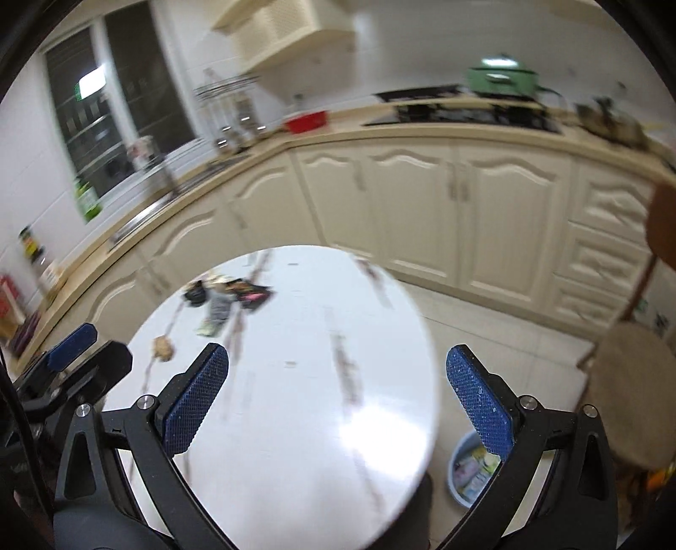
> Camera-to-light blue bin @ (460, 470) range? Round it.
~58 centimetres
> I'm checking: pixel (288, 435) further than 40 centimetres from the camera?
No
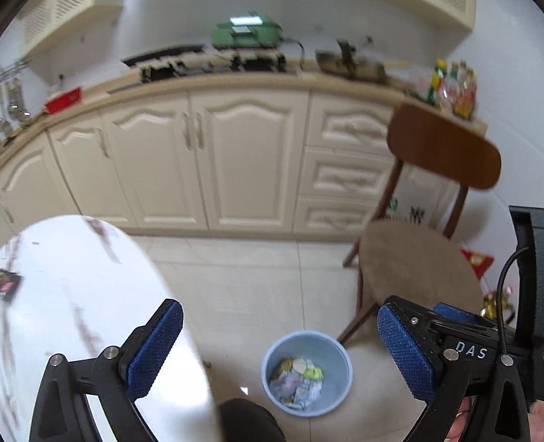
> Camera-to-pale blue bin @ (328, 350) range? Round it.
~69 centimetres
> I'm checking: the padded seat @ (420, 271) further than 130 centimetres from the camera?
No
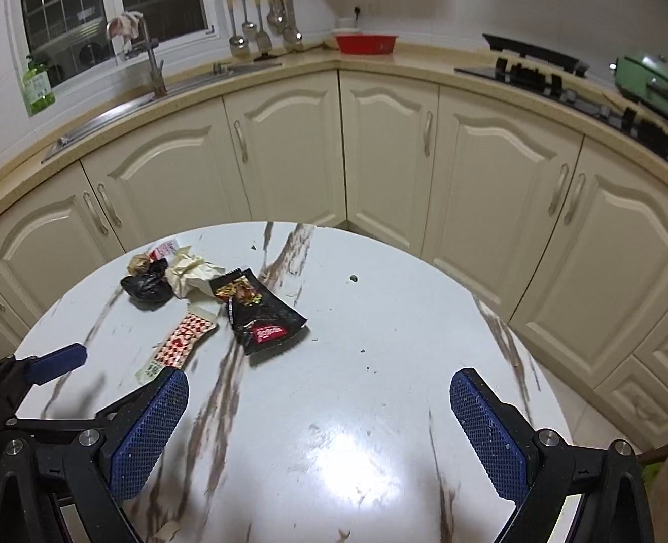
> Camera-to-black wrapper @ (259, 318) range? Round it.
~24 centimetres
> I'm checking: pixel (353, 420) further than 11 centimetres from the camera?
Yes
